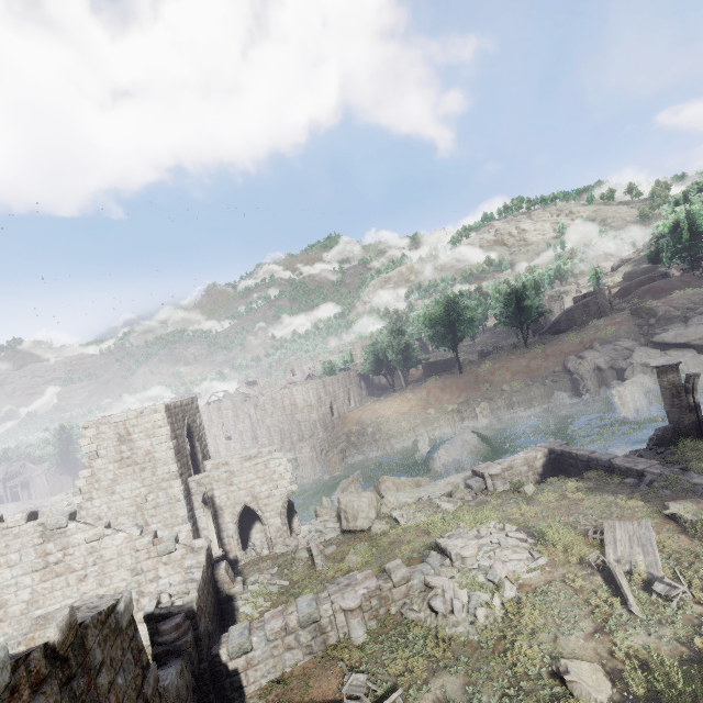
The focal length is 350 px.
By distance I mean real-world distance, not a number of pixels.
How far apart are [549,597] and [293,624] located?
831 centimetres

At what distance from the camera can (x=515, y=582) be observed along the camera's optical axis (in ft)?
39.9

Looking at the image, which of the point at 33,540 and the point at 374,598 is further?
the point at 33,540

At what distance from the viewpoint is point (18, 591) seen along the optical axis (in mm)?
13523

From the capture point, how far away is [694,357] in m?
36.4

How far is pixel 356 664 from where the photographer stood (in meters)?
10.9

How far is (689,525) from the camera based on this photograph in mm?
11844

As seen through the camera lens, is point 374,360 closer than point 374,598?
No

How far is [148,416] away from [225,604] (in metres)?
10.2

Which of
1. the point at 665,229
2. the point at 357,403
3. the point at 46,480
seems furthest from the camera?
the point at 665,229

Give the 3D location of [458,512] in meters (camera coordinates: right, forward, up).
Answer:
(5.35, 17.55, -8.03)

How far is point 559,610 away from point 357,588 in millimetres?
6329

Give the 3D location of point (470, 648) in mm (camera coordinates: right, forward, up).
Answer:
(3491, 10297, -8704)

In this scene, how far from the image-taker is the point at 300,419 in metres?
48.0

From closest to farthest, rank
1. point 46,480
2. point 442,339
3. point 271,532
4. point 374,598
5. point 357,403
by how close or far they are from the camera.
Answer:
point 374,598
point 271,532
point 442,339
point 357,403
point 46,480

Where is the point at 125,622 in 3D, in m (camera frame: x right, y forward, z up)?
(-4.47, 6.96, -5.36)

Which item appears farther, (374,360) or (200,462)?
(374,360)

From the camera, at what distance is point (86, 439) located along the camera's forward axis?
18828mm

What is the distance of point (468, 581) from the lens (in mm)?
12109

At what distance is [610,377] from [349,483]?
33236mm

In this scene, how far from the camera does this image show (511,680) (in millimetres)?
9023

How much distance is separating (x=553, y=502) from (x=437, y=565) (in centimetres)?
676

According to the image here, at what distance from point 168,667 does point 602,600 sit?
12.3m
